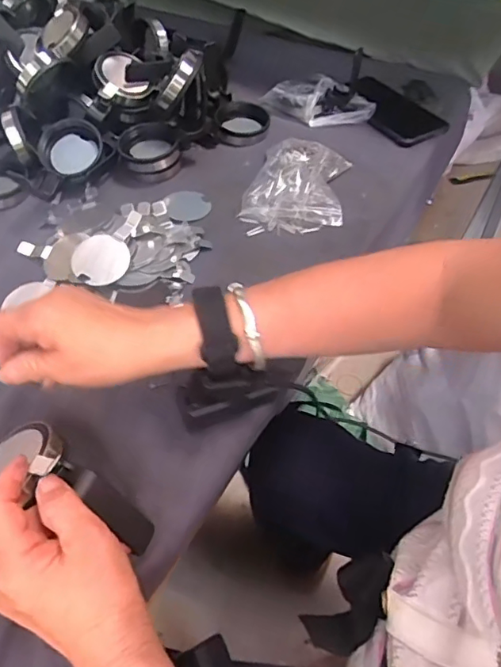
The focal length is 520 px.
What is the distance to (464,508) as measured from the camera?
0.295 metres

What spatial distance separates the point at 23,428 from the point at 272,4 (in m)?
0.697

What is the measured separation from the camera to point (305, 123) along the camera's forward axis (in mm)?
678

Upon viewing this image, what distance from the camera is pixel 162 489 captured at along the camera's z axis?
38.7 centimetres

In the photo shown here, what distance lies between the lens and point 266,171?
0.594 m

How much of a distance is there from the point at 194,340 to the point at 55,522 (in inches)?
5.37

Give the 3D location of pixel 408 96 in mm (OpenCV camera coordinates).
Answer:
(223, -336, 730)

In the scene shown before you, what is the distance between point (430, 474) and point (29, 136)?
585 millimetres

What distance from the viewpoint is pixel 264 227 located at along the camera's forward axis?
55.4 cm

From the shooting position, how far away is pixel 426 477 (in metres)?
0.504

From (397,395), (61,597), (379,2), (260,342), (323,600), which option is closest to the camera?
(61,597)

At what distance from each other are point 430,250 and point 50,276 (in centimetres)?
34.6

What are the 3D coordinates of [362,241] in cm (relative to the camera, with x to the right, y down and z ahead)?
(12.1, -10.0, 56.4)

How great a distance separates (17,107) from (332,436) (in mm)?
512

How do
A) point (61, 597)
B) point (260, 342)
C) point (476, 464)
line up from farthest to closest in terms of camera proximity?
1. point (260, 342)
2. point (476, 464)
3. point (61, 597)

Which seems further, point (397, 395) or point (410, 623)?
point (397, 395)

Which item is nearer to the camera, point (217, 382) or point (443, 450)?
point (217, 382)

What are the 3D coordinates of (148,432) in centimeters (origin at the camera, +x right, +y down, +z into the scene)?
(-8.1, 7.8, 41.4)

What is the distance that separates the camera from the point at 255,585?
2.537ft

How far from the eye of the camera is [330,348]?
37.1 centimetres

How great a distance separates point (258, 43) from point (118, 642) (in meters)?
0.777

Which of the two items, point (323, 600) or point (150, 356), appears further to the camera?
point (323, 600)

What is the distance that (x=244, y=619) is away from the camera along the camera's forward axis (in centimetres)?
75.3
